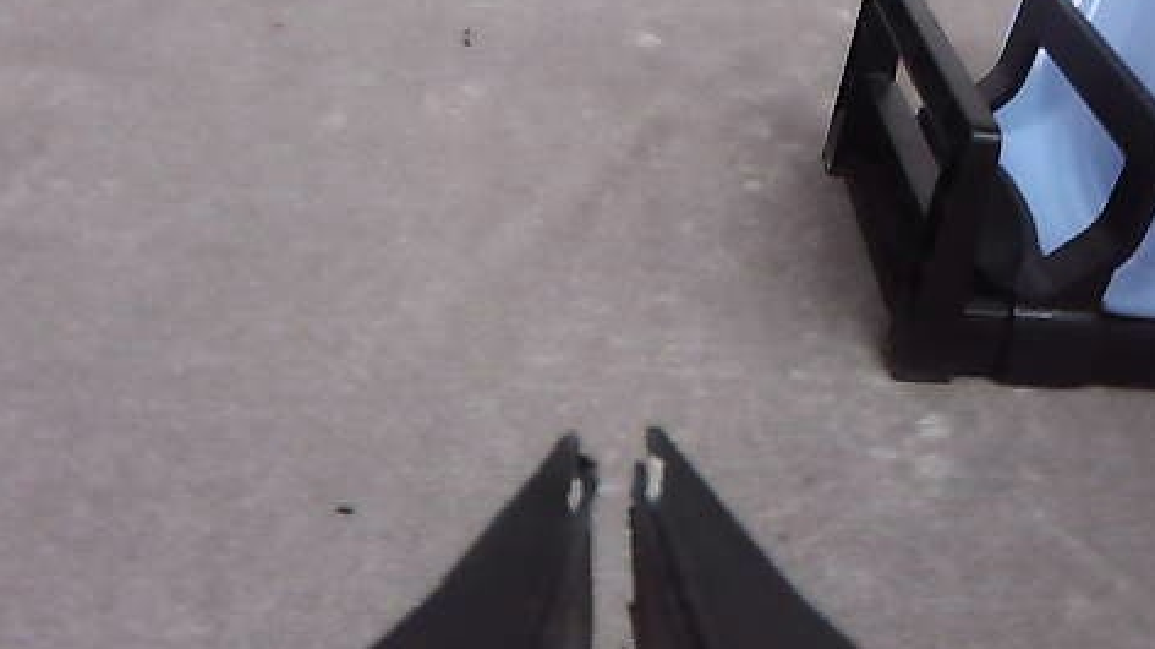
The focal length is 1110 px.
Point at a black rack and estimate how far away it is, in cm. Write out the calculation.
Location: (992, 307)
Opposite edges: (1088, 382), (1106, 44)
Apparent size = √((1106 − 1088)² + (382 − 44)²) = 338 px
Actual size ≈ 9.6 cm
Depth = focal length × actual size ÷ apparent size = 1110 × 9.6 ÷ 338 = 31.5 cm
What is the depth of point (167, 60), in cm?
42.0
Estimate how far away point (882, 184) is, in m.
0.35
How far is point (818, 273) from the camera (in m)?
0.35
